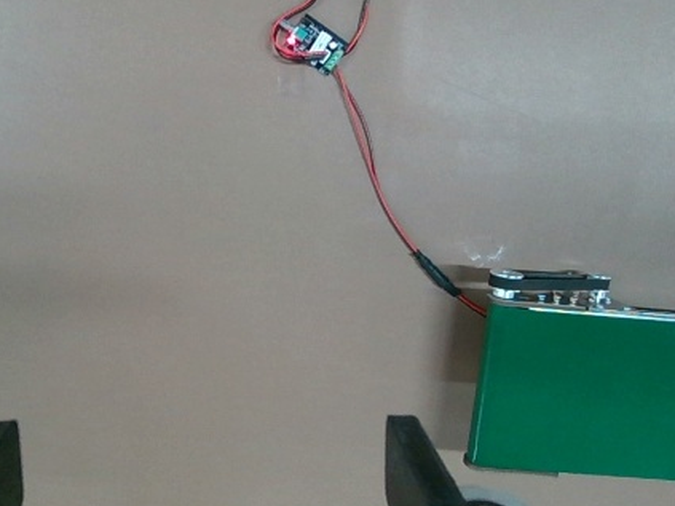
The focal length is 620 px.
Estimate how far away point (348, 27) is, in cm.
56.8
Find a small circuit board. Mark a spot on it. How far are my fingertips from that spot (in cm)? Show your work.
Where the fingertips would meet: pixel (207, 432), depth: about 16.4 cm
Small circuit board: pixel (313, 40), depth: about 55.6 cm
Ahead = object depth - fingertip depth = 55.6 - 16.4 = 39.2 cm
Right of the fingertips: about 7.1 cm
Down from the fingertips: about -20.4 cm
Total distance = sqrt(ahead^2 + right^2 + down^2) = sqrt(39.2^2 + 7.1^2 + (-20.4)^2) = 44.8 cm
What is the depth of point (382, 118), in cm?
57.9
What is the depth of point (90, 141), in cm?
57.6
